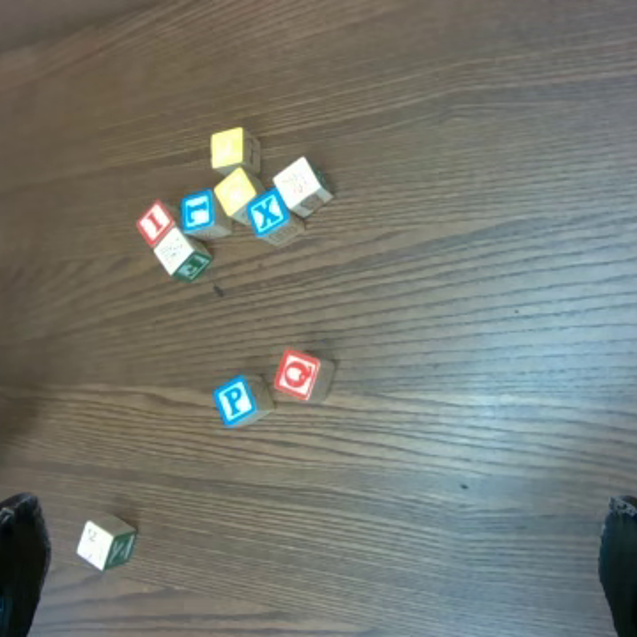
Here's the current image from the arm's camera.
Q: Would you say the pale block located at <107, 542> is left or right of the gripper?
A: left
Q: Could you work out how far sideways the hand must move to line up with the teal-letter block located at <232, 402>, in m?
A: left 0.068m
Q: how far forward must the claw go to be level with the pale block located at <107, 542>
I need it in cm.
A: around 27.2cm
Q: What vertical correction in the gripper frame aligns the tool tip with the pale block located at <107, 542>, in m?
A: down 0.288m
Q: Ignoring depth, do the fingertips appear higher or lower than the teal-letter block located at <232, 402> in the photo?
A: lower
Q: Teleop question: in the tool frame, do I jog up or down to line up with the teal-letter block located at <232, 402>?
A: down
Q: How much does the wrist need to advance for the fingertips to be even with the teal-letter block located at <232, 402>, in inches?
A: around 11.5in
